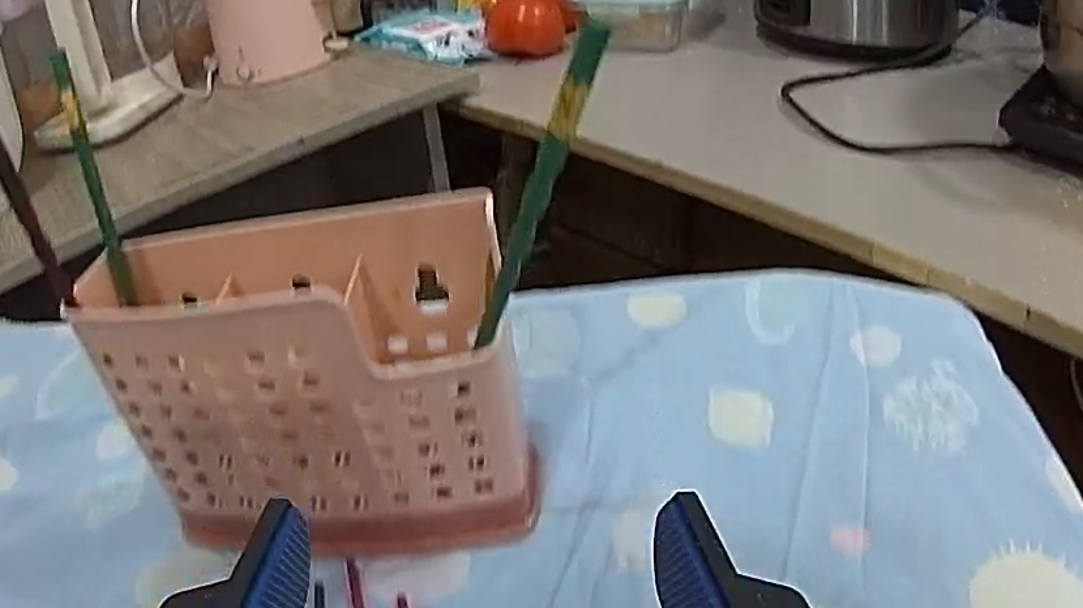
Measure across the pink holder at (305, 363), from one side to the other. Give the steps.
Physical size ≈ 15.8 cm
Opposite edges: (274, 219), (326, 554)
Size in pixels = √((326 - 274)² + (554 - 219)²) = 339 px
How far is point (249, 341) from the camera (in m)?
0.30
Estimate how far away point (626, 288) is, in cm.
47.9
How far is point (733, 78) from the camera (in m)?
0.76
